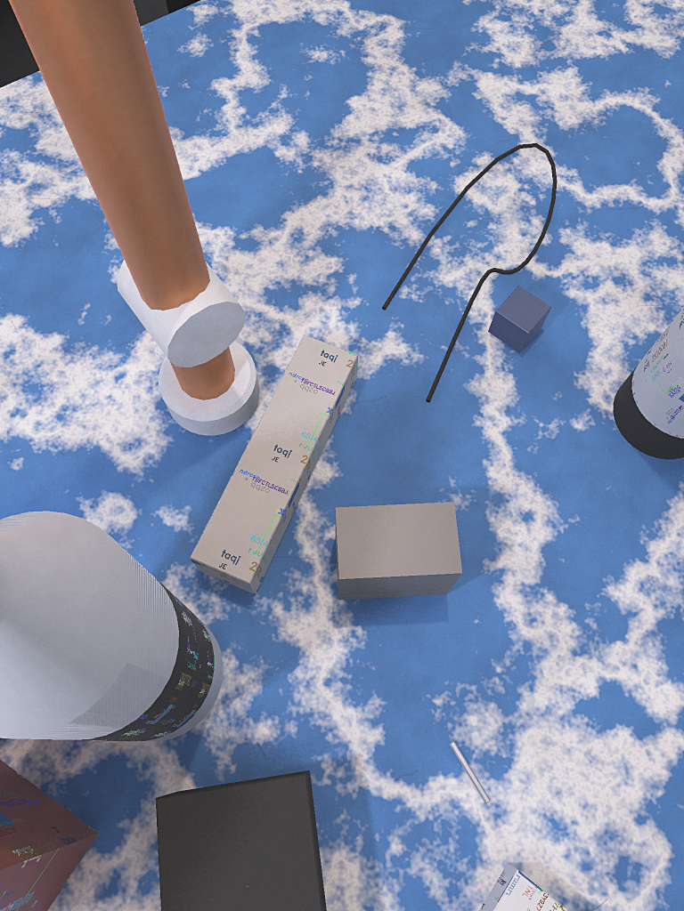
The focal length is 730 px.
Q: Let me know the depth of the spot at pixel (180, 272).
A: 15.8 inches
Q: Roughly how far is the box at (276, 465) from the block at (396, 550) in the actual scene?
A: 4.4 inches
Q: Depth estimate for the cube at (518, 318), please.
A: 22.6 inches
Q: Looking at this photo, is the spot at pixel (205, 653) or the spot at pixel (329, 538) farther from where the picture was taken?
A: The spot at pixel (329, 538)
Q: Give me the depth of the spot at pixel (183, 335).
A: 17.1 inches
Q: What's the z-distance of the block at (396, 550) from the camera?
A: 18.4 inches
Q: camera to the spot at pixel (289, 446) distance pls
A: 20.7 inches
